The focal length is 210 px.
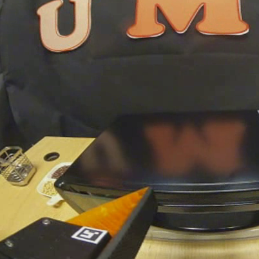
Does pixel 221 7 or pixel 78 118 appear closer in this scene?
pixel 221 7

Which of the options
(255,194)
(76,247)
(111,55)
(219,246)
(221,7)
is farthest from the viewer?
(111,55)

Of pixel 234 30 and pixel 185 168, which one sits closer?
pixel 185 168

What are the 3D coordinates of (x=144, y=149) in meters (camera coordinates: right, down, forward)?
(0.020, 0.030, 0.286)

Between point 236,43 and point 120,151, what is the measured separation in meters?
0.598

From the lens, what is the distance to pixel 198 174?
21.3 cm

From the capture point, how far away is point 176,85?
750 mm

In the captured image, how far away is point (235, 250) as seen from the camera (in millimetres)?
261

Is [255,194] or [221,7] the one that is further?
[221,7]

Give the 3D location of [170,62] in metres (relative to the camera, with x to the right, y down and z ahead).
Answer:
(0.138, -0.275, 0.715)

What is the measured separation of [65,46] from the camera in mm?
847

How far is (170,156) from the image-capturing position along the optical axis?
0.256 m

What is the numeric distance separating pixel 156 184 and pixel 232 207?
0.272ft

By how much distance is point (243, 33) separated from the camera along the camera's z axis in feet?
1.860

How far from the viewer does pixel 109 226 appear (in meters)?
0.107

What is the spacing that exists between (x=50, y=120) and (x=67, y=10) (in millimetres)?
616

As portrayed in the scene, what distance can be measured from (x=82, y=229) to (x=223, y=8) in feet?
2.501

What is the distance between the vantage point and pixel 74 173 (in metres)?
0.257

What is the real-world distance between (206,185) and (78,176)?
150 millimetres

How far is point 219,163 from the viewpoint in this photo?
0.222 meters

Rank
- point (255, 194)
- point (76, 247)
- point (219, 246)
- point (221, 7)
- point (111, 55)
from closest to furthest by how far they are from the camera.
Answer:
point (76, 247) → point (255, 194) → point (219, 246) → point (221, 7) → point (111, 55)

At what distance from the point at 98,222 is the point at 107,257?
0.034 m

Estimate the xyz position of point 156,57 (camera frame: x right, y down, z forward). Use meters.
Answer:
(0.085, -0.300, 0.724)
